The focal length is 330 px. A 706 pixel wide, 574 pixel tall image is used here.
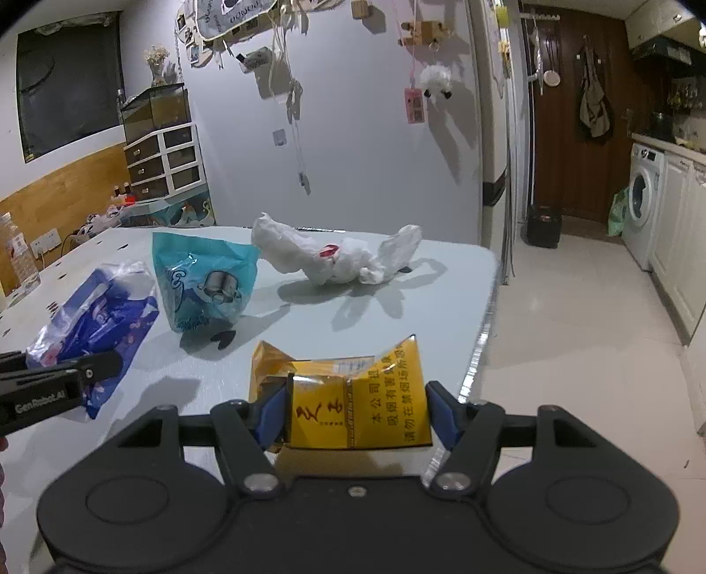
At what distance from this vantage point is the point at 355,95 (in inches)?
32.19

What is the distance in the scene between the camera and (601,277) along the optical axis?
1642mm

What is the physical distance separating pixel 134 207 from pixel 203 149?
39.2 cm

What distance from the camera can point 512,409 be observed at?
1.018 m

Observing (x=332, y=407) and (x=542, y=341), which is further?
(x=542, y=341)

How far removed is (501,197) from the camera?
1018 mm

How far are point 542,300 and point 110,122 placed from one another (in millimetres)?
2513

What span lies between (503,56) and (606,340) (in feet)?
4.167

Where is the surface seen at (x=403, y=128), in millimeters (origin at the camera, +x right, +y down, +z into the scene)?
(119, -497, 818)

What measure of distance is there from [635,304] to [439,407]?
6.454 feet

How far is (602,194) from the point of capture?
213.4 cm

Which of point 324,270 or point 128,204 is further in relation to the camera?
point 128,204

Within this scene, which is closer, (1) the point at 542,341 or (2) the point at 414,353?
(2) the point at 414,353

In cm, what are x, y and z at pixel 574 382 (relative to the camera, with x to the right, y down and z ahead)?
(82.6, 29.4, 105.8)

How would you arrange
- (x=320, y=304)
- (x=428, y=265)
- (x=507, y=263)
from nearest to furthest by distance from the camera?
(x=320, y=304), (x=428, y=265), (x=507, y=263)

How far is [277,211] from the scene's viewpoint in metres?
1.191

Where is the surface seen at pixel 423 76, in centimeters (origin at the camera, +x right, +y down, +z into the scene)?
(15.5, -57.3, 66.6)

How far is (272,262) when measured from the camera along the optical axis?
0.320 m

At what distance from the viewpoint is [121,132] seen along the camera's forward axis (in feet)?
4.021

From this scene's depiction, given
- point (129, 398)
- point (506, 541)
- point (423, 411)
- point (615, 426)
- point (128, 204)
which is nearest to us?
point (506, 541)

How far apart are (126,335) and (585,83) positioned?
3.092 m

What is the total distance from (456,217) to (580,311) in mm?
1019

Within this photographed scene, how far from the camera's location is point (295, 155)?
1025mm
